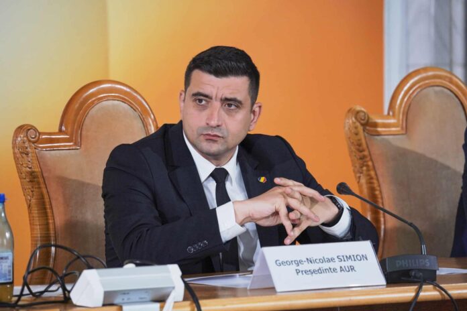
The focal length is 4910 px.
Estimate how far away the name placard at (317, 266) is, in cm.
1041.8
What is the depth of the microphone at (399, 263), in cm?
1063.8
